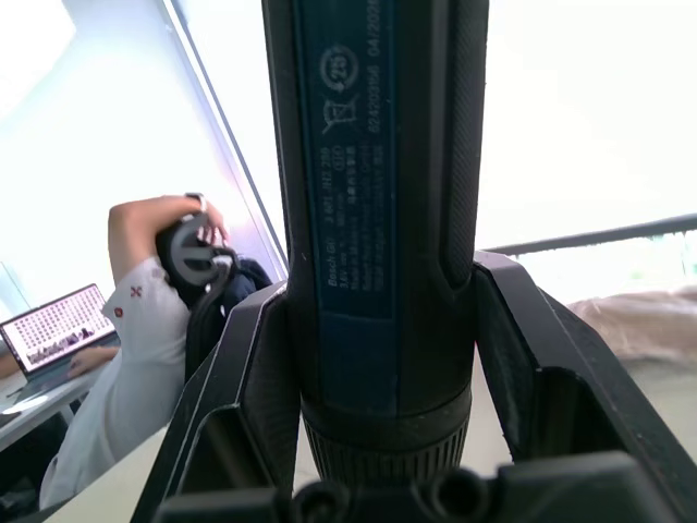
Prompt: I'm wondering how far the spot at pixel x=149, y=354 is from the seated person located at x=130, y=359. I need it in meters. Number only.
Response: 0.045

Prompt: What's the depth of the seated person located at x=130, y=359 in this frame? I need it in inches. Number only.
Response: 35.3

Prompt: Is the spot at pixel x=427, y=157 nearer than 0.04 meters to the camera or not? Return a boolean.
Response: False

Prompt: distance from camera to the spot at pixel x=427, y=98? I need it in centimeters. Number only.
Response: 6.1

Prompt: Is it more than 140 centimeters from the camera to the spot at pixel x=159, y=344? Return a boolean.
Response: False

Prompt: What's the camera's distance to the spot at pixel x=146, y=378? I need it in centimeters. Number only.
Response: 89.0

